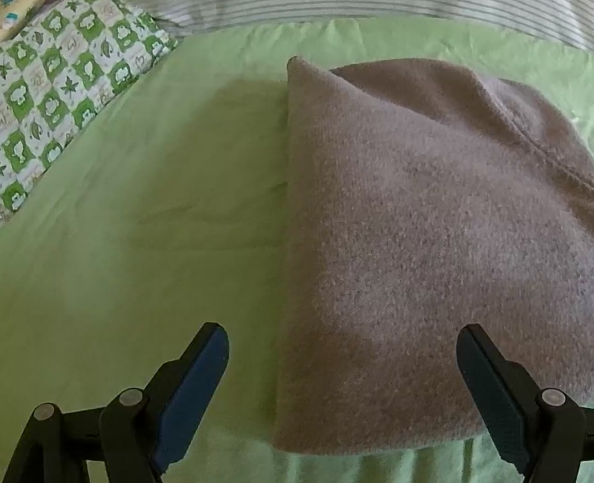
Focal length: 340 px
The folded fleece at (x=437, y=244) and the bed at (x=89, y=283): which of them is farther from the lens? the bed
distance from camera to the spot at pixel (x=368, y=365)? 5 inches
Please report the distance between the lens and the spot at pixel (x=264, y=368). 7 inches
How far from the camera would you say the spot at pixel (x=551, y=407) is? 2 inches
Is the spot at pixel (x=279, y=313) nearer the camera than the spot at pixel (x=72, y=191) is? yes
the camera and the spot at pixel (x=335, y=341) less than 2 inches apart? no
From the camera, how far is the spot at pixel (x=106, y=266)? 10 inches
